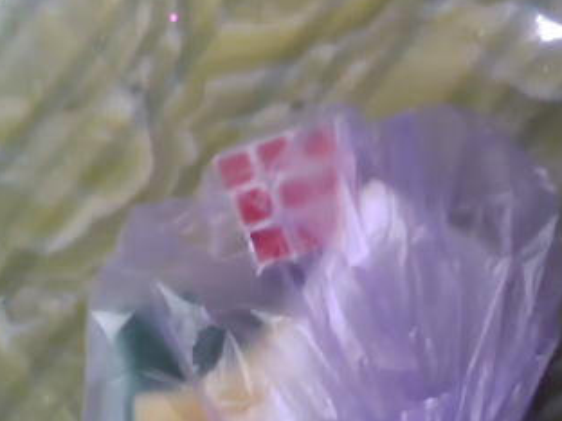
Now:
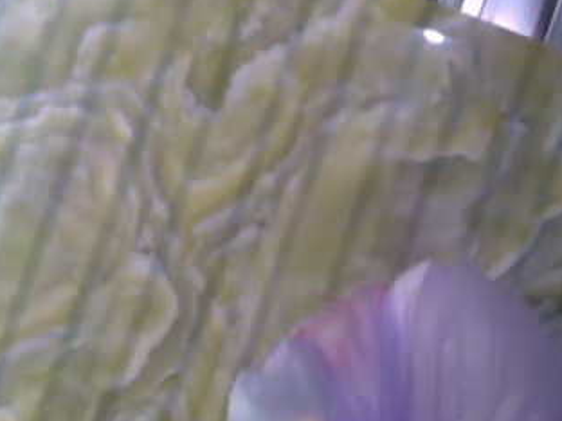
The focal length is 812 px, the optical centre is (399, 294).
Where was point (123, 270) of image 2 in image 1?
[98, 104]
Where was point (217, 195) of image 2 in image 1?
[253, 47]
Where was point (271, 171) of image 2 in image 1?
[333, 42]
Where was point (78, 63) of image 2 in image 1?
out of view
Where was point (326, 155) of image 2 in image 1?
[414, 46]
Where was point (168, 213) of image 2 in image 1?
[181, 50]
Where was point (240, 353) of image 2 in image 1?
hidden
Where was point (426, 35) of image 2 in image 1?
out of view
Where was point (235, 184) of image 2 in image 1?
[281, 41]
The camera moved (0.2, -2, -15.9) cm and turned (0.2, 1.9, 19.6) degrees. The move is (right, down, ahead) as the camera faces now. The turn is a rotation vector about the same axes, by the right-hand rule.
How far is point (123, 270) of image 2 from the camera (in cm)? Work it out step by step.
Same point in image 1: (98, 104)
Lens distortion: small
With the camera's turn undone = (98, 104) rotated by (-0.2, -1.9, -19.6) degrees = (21, 222)
Disparity in x = 21 - 123 = -102 px
Pixels from centre = 21 - 399 = -378 px
Depth = (focal length · move right - pixels from centre · move ahead) / disparity = (812 · 0.2 - (-378) · (-15.9)) / (-102) = (162.4 - 6010.2) / (-102) = -5847.8 / (-102) = 57.3 cm
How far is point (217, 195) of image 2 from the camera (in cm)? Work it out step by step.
Same point in image 1: (253, 47)
Lens distortion: small
With the camera's turn undone = (253, 47) rotated by (-0.2, -1.9, -19.6) degrees = (151, 116)
Disparity in y = 116 - 195 = -79 px
Pixels from centre = 116 - 294 = -178 px
Depth = (focal length · move down - pixels from centre · move ahead) / disparity = (812 · (-2) - (-178) · (-15.9)) / (-79) = (-1624 - 2830.2) / (-79) = -4454.2 / (-79) = 56.4 cm
